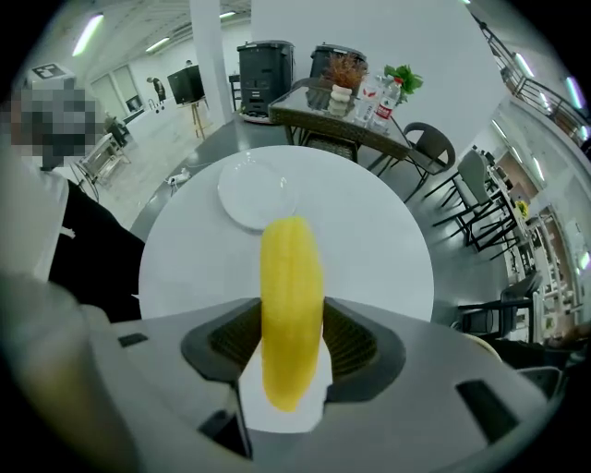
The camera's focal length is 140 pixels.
Find which of the spot at <301, 357> and the spot at <369, 209> lies farther from the camera.

The spot at <369, 209>.

Find which of the spot at <367, 115> and the spot at <198, 223> lies farther from the camera.

The spot at <367, 115>.

Find which of the spot at <307, 344> and the spot at <242, 160> lies farther from the camera.

The spot at <242, 160>.

